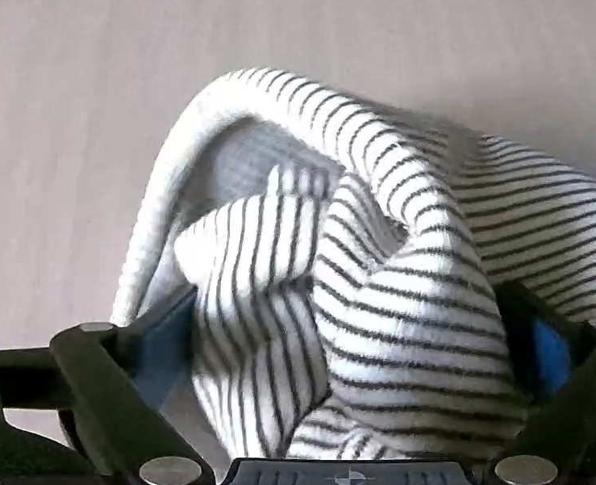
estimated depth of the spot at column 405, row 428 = 113mm
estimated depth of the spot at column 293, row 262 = 128mm
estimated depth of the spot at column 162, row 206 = 148mm
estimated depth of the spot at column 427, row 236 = 114mm
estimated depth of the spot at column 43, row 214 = 168mm
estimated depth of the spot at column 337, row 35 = 239mm
